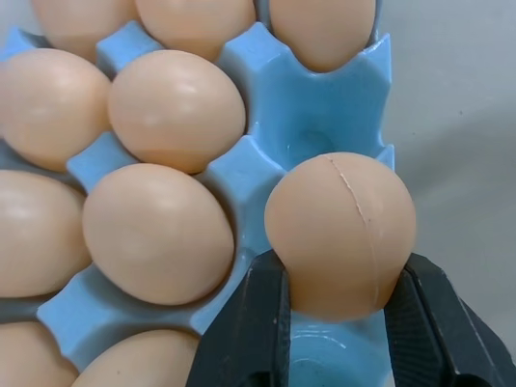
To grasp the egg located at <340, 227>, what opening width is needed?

about 3.0 cm

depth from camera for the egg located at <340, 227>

about 7.5 cm

